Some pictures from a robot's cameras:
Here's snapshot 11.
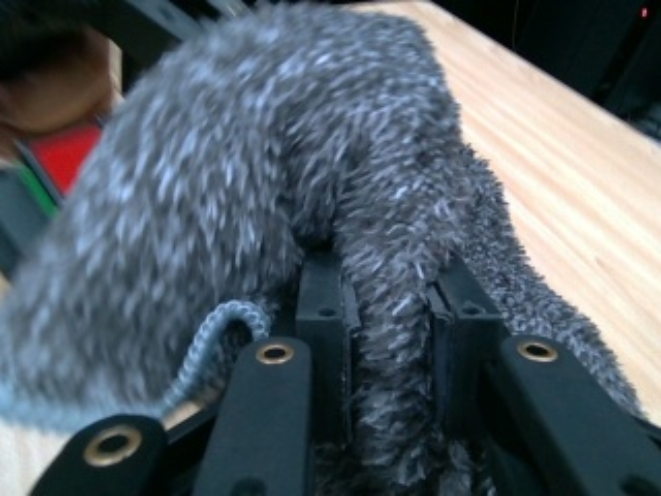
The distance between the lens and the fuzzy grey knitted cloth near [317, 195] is 9.2 centimeters.
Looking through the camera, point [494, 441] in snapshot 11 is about 6.9 centimeters away.
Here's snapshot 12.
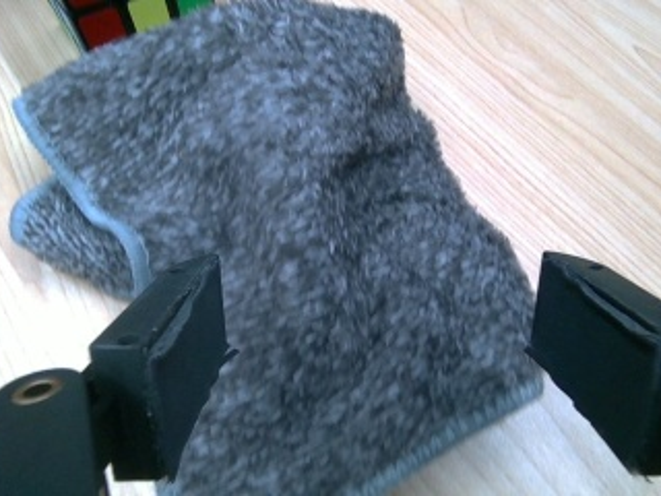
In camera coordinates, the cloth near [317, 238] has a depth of 12.9 centimeters.
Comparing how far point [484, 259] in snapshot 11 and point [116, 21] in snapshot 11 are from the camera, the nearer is point [484, 259] in snapshot 11.
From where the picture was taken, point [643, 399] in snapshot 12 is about 6.6 centimeters away.
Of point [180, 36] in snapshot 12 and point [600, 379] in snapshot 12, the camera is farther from point [180, 36] in snapshot 12.
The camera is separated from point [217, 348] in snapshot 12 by 9.2 centimeters.
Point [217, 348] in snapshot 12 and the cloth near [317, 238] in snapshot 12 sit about 4.7 centimeters from each other.
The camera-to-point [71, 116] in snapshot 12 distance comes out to 14.8 centimeters.
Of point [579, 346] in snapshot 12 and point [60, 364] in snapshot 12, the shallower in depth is point [579, 346] in snapshot 12.
